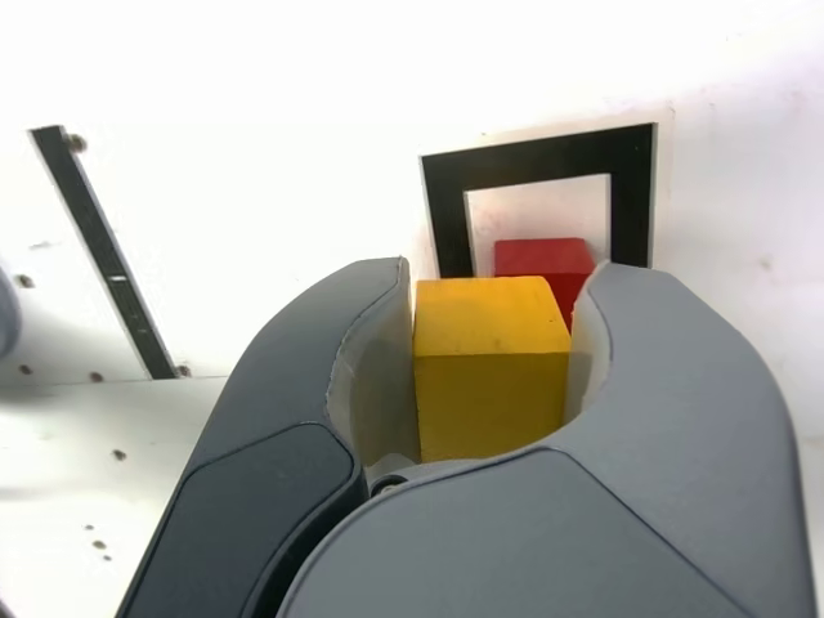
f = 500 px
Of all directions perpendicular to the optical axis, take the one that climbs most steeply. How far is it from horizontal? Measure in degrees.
29 deg
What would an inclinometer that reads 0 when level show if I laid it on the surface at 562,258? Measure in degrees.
88 deg
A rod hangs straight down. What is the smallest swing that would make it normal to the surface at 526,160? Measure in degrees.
0 deg
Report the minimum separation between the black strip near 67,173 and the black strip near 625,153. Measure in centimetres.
17.1 cm
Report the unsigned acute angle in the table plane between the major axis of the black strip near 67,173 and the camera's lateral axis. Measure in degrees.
79 deg
